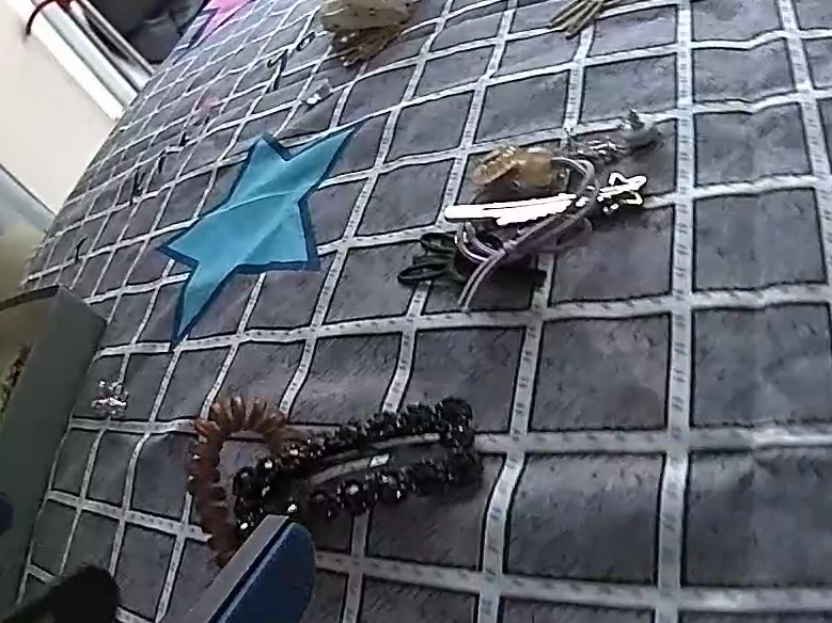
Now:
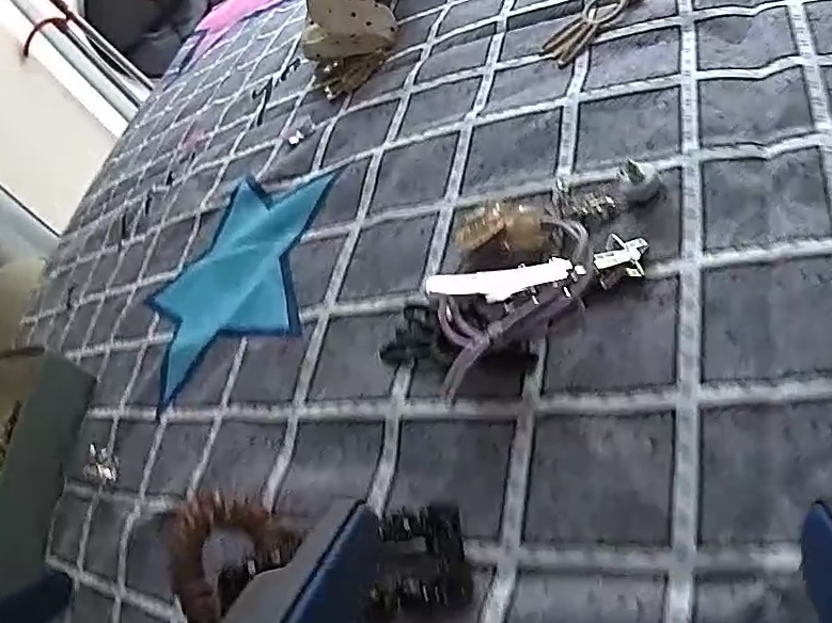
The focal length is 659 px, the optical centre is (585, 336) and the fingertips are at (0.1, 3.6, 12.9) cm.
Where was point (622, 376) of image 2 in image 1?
[622, 287]
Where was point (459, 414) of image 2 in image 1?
[473, 323]
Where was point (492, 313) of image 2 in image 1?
[504, 235]
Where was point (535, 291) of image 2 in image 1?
[544, 218]
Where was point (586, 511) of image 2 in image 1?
[590, 400]
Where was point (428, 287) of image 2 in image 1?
[445, 218]
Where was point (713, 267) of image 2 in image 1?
[704, 198]
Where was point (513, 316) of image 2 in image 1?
[525, 234]
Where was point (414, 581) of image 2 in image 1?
[428, 465]
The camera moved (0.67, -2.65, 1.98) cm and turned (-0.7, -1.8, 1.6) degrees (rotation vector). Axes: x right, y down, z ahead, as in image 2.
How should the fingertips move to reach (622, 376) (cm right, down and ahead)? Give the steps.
Same point in image 1: (622, 287)
Lens distortion: small
Corrected for the turn = (622, 287) rotated by (0.7, 1.8, -1.6) degrees = (641, 277)
Disparity in y = 277 - 376 = -99 px
Pixels from centre = 277 - 336 = -59 px
Depth = (focal length * move down - pixels from centre * move ahead) / disparity = (659 * (-2.65) - (-59) * 1.98) / (-99) = (-1746.35 - (-116.82)) / (-99) = -1629.53 / (-99) = 16.5 cm
Right of the camera = (x - centre x) * depth / focal length = (622 - 585) * 16.5 / 659 = 0.9 cm
Down from the camera = (y - centre y) * depth / focal length = (376 - 336) * 16.5 / 659 = 1.0 cm
From the fingertips = (right, down, depth) - fingertips = (0.9, 1.0, 16.5) - (0.1, 3.6, 12.9) = (0.8, -2.6, 3.6) cm
Between the fingers? no
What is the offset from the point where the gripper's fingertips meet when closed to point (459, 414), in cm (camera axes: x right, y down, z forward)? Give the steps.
Same point in image 1: (473, 323)
Lens distortion: small
Corrected for the turn = (473, 323) rotated by (0.7, 1.8, -1.6) degrees = (494, 318)
Disparity in y = 318 - 414 = -96 px
Pixels from centre = 318 - 336 = -18 px
Depth = (focal length * move down - pixels from centre * move ahead) / disparity = (659 * (-2.65) - (-18) * 1.98) / (-96) = (-1746.35 - (-35.64)) / (-96) = -1710.71 / (-96) = 17.8 cm
Right of the camera = (x - centre x) * depth / focal length = (459 - 585) * 17.8 / 659 = -3.4 cm
Down from the camera = (y - centre y) * depth / focal length = (414 - 336) * 17.8 / 659 = 2.1 cm
From the fingertips = (right, down, depth) - fingertips = (-3.4, 2.1, 17.8) - (0.1, 3.6, 12.9) = (-3.5, -1.5, 4.9) cm
Between the fingers? no
